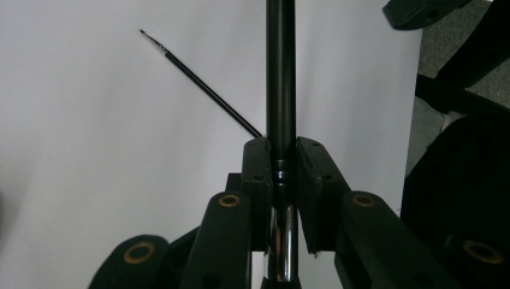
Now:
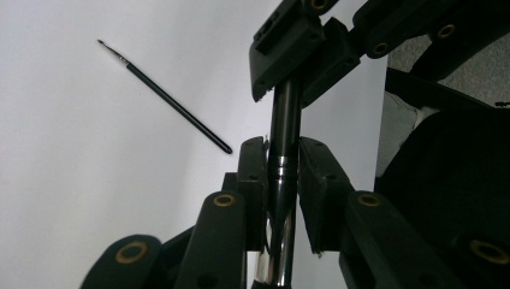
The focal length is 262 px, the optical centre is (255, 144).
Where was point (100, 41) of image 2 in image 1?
[142, 31]
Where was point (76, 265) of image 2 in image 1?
[110, 240]
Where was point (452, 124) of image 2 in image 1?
[484, 126]
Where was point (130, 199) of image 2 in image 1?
[164, 179]
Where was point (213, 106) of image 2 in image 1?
[246, 94]
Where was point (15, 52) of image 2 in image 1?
[65, 40]
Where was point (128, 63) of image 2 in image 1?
[166, 51]
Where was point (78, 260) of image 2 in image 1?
[112, 235]
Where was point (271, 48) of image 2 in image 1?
moved
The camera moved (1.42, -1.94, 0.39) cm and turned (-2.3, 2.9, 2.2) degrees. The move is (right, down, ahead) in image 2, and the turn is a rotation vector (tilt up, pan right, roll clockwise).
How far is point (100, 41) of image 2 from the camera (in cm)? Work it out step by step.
Same point in image 1: (142, 31)
Lens distortion: small
Corrected for the turn = (142, 31) rotated by (2.3, -2.9, -2.2) degrees = (119, 20)
Shift in y = 20 - 41 = -21 px
Pixels from centre = 20 - 144 = -124 px
Depth = (focal length · move down - pixels from centre · move ahead) / shift = (262 · (-1.94) - (-124) · 0.39) / (-21) = (-508.28 - (-48.36)) / (-21) = -459.92 / (-21) = 21.9 cm
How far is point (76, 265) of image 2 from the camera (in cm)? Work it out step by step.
Same point in image 1: (110, 240)
Lens distortion: small
Corrected for the turn = (110, 240) rotated by (2.3, -2.9, -2.2) degrees = (98, 237)
Shift in y = 237 - 265 = -28 px
Pixels from centre = 237 - 144 = 93 px
Depth = (focal length · move down - pixels from centre · move ahead) / shift = (262 · (-1.94) - 93 · 0.39) / (-28) = (-508.28 - 36.27) / (-28) = -544.55 / (-28) = 19.4 cm
